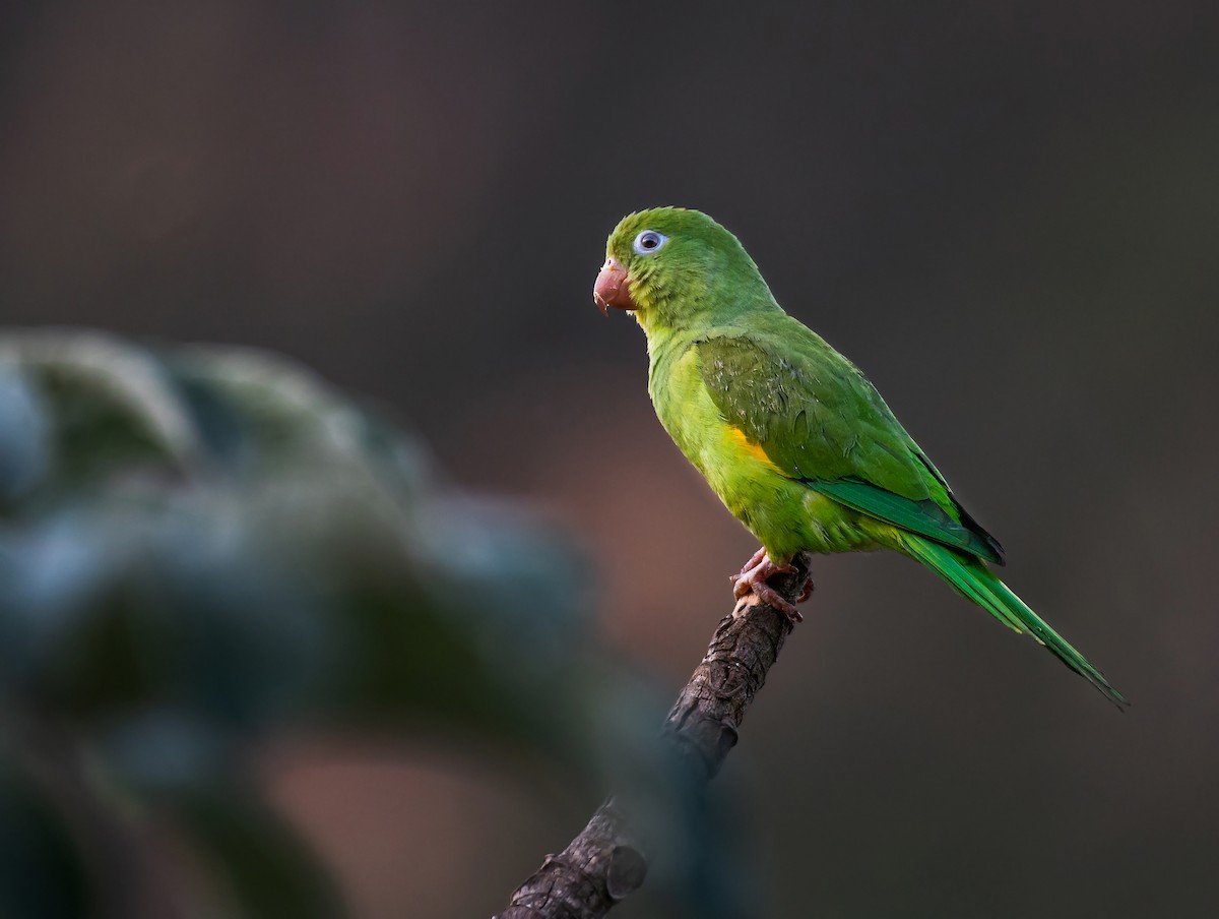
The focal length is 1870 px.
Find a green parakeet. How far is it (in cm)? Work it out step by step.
Location: (791, 424)
Endpoints: (608, 241), (1120, 706)
Apparent span = √((1120 - 608)² + (706 - 241)²) = 692 px
Physical span ≈ 21.5 cm
Depth = focal length · physical span / apparent span = 1870 · 21.5 / 692 = 58.1 cm
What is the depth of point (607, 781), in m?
0.259
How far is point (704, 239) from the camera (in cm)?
63.0
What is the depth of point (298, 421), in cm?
29.3
